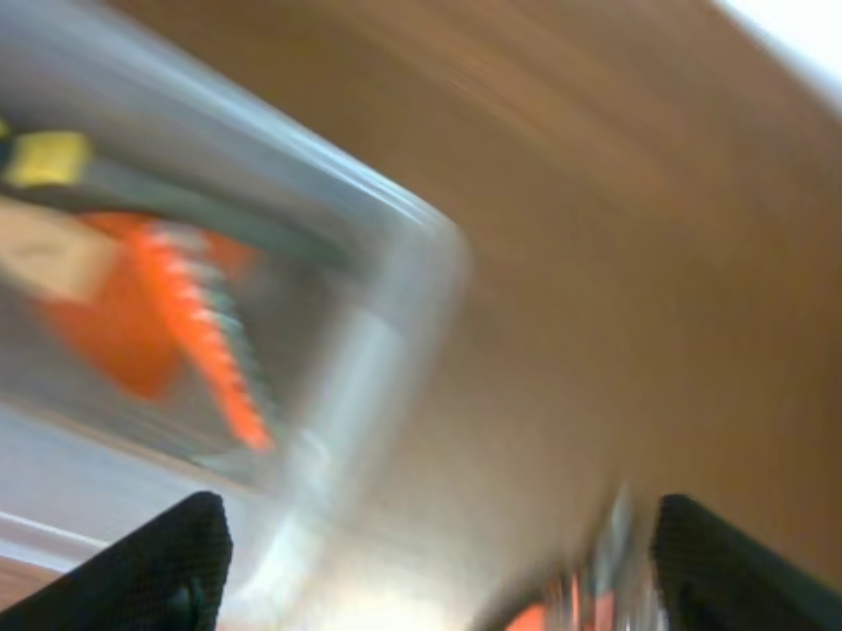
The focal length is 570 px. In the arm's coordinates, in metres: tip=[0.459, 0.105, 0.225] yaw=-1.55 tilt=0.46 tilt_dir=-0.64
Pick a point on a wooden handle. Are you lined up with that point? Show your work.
Wooden handle: at (41, 248)
Spot straight below the gripper: (316, 348)
Offset right in the picture: about -0.127 m
Offset up in the picture: about 0.053 m
Picture right, in the arm's axes = (cos(yaw), sin(yaw)) = (cos(-1.55), sin(-1.55)) = (0.021, -1.000)
Picture up, in the arm's axes = (-sin(yaw), cos(yaw)) = (1.000, 0.021)
Move = offset right * picture right + offset up * picture up = -0.127 * (0.021, -1.000) + 0.053 * (1.000, 0.021) = (0.050, 0.128) m
Goal = tip + move = (0.459, 0.105) + (0.050, 0.128) = (0.509, 0.233) m
Distance to move = sqrt(0.050^2 + 0.128^2) = 0.137 m
Lined up (within 0.02 m)? 0.137 >= 0.02, so no
